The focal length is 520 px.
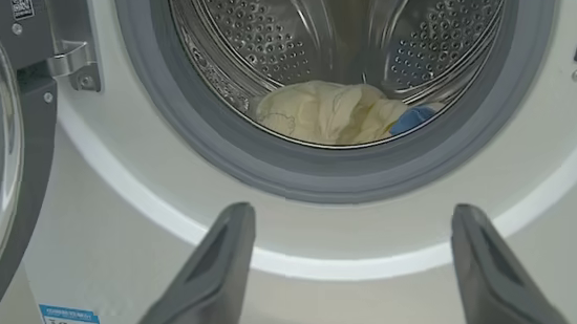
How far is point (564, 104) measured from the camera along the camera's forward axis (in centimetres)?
37.5

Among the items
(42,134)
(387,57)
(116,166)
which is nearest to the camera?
(42,134)

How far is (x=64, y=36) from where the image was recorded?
0.406m

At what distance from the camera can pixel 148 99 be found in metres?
0.437

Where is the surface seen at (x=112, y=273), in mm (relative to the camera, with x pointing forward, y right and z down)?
(528, -169, 109)

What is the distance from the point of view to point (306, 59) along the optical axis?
2.221 ft

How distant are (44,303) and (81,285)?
5.7 centimetres

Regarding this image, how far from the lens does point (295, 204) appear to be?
47.5 cm

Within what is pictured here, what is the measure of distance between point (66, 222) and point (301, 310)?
237mm

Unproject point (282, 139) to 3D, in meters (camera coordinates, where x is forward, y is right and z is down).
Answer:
(0.489, -0.004, -0.020)

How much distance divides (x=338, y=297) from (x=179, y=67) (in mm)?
260

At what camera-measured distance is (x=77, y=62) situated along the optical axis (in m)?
0.407

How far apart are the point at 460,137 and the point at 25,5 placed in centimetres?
32.9

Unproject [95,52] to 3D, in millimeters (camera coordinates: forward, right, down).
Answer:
(413, -147, -84)

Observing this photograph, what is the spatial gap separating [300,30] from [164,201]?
0.997 feet

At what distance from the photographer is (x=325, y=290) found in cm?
49.9

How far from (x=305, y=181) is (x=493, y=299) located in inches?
15.11

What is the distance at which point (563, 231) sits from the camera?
0.415 m

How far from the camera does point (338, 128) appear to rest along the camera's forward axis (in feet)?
1.812

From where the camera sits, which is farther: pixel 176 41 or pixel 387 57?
pixel 387 57

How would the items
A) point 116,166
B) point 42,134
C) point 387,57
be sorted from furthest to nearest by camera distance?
1. point 387,57
2. point 116,166
3. point 42,134

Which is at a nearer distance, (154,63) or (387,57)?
(154,63)
